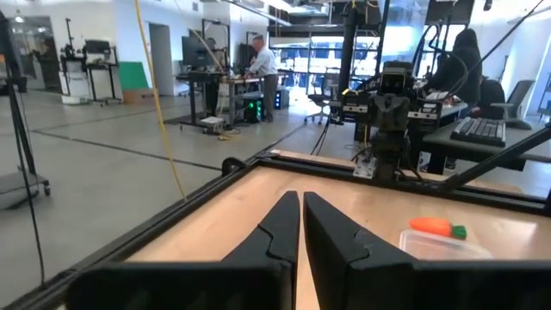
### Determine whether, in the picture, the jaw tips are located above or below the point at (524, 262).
above

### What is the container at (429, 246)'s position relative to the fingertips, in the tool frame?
right 22.5 cm; down 22.3 cm; forward 26.2 cm

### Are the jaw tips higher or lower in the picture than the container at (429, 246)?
higher

